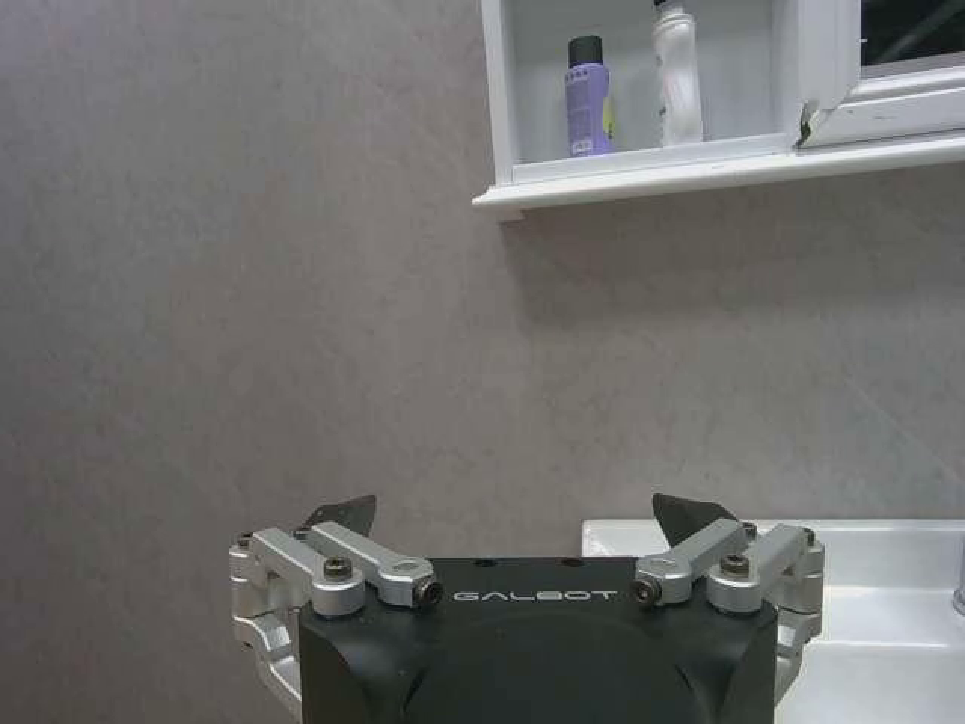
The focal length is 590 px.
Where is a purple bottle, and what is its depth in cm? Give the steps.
Pixel: (588, 79)
Edge pixels: (585, 36), (593, 154)
Apparent span = sqrt((593 - 585)^2 + (154 - 36)^2) = 118 px
Actual span: about 11.6 cm
Depth = focal length * actual span / apparent span = 590 * 11.6 / 118 = 58.0 cm
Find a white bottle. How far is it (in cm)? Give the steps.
Pixel: (674, 30)
Edge pixels: (659, 73), (696, 70)
Apparent span = sqrt((696 - 659)^2 + (73 - 70)^2) = 37 px
Actual span: about 3.4 cm
Depth = focal length * actual span / apparent span = 590 * 3.4 / 37 = 54.2 cm
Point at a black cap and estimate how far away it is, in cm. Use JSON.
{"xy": [588, 46], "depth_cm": 58.3}
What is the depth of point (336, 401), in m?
0.770
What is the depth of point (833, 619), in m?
0.588
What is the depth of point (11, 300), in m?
0.842
